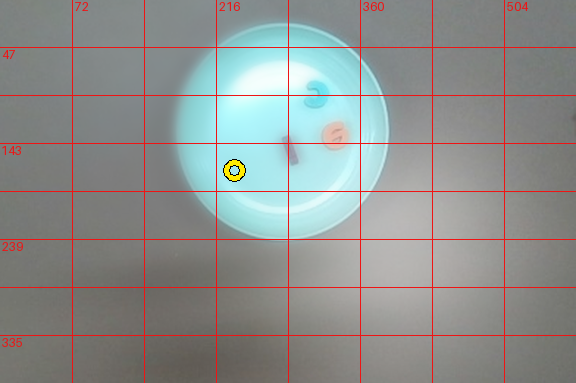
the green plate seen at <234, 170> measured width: 197 millimeters
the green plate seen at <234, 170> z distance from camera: 554 millimeters
